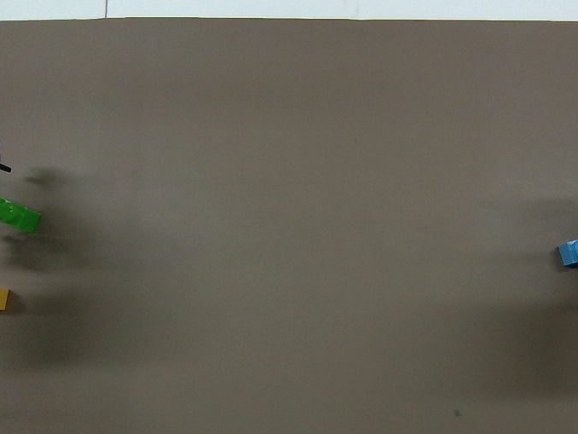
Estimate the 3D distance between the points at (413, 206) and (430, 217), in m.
0.03
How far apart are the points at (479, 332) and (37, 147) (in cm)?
71.6
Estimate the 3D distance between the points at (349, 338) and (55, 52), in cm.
62.3
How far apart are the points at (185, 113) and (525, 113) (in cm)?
51.6
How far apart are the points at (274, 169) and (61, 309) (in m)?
0.37
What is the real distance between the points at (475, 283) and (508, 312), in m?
0.06
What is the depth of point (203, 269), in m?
0.86
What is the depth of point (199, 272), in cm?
85.8
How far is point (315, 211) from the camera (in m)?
0.87
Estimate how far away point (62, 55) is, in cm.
89.1
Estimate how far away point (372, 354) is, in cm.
84.5
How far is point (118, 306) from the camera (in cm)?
84.7
